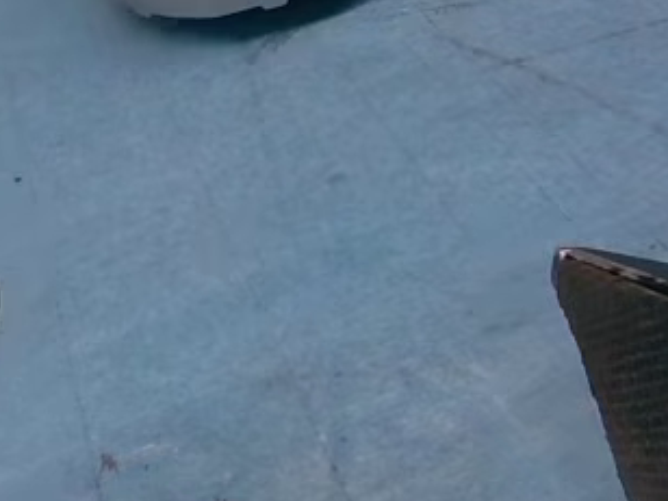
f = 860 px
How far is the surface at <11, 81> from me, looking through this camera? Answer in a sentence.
Looking through the camera, the surface at <11, 81> is about 0.22 meters away.
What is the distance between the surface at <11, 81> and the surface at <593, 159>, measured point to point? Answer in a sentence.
The actual distance between the surface at <11, 81> and the surface at <593, 159> is close to 0.14 meters.
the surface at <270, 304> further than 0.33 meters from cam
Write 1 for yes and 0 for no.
0
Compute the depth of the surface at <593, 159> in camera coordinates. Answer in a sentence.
The image puts the surface at <593, 159> at a depth of 0.17 meters.
